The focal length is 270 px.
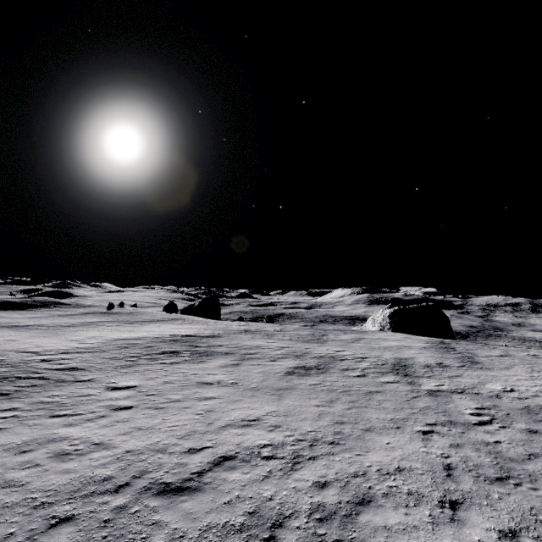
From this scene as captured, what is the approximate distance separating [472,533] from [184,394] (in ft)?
40.0

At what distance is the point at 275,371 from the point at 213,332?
19.7 m

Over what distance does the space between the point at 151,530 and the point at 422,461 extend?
797 centimetres

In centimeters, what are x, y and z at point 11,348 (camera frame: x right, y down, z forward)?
(-2215, 661, 2312)

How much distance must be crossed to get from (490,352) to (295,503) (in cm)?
3078

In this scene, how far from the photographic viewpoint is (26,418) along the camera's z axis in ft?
35.6

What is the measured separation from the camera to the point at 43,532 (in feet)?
18.5

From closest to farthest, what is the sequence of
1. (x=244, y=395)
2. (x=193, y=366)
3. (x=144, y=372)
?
(x=244, y=395), (x=144, y=372), (x=193, y=366)

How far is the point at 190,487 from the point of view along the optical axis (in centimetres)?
714

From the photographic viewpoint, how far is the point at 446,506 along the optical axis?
266 inches

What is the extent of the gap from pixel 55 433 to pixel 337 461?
9.93 m

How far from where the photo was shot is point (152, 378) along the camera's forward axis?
54.5ft

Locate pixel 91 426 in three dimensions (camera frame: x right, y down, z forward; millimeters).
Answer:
(-6874, 5936, 10352)

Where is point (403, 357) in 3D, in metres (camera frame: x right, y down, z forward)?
(12.22, 8.00, 24.98)

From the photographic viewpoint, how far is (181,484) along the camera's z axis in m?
7.23

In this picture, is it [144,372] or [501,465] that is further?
[144,372]

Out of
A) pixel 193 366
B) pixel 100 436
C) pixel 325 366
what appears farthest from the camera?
pixel 325 366

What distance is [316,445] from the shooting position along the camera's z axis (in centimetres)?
951

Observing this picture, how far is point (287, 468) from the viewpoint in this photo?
809cm

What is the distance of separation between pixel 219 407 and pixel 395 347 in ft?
77.7

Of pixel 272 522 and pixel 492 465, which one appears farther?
pixel 492 465

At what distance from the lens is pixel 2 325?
35.8 meters

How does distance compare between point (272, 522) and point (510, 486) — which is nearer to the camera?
point (272, 522)
